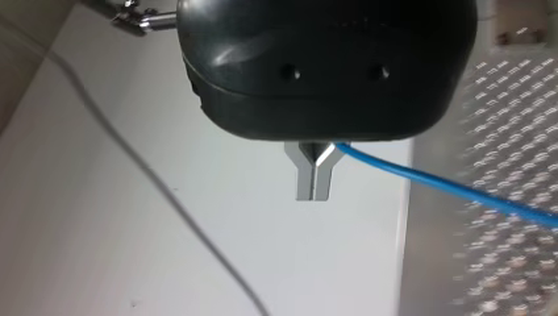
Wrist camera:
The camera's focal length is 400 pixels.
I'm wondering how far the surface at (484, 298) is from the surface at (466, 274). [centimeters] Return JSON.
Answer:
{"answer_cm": 2.3}
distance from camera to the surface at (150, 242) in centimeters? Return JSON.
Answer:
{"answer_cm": 48.5}
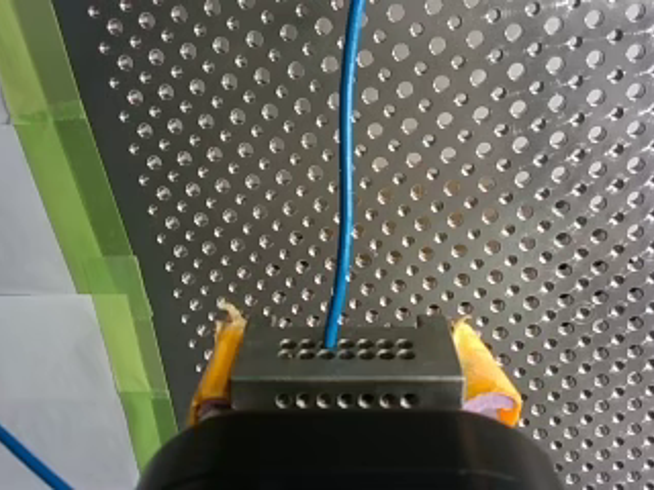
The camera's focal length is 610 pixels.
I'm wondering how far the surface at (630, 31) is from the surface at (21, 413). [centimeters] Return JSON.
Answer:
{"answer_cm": 50.3}
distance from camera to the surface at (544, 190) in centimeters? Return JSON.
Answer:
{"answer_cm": 36.0}
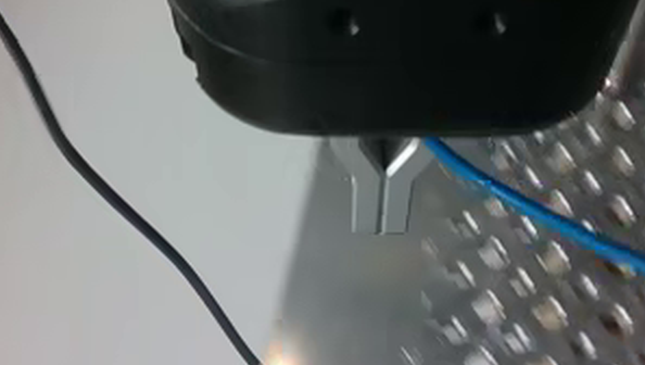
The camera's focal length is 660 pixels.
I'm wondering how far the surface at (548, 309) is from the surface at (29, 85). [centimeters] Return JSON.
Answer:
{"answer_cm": 25.0}
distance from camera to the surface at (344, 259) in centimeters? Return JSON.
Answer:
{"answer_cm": 24.1}
